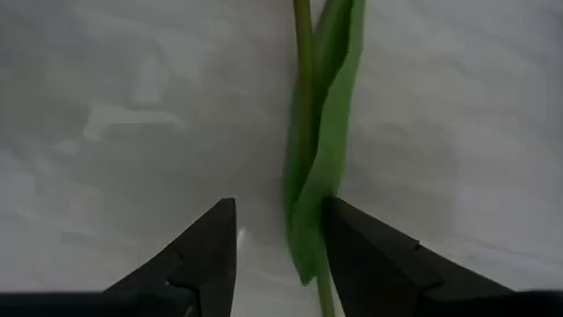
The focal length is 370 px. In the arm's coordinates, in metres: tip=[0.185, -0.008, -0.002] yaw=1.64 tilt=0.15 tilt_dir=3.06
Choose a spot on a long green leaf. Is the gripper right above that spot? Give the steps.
Long green leaf: at (328, 146)
Spot straight below the gripper: (279, 202)
Error right in the image ≈ 0.014 m
Error up in the image ≈ 0.019 m
Image right, in the arm's axes = (cos(yaw), sin(yaw)) = (cos(1.64), sin(1.64)) = (-0.069, 0.998)
Image up, in the arm's axes = (-sin(yaw), cos(yaw)) = (-0.998, -0.069)
Move = error right * image right + error up * image up = 0.014 * (-0.069, 0.998) + 0.019 * (-0.998, -0.069) = (-0.020, 0.013) m
Target = tip + move = (0.185, -0.008) + (-0.020, 0.013) = (0.165, 0.005) m
Distance to move = sqrt((-0.020)^2 + 0.013^2) = 0.024 m
Lined up (within 0.02 m)? 0.024 >= 0.02, so no
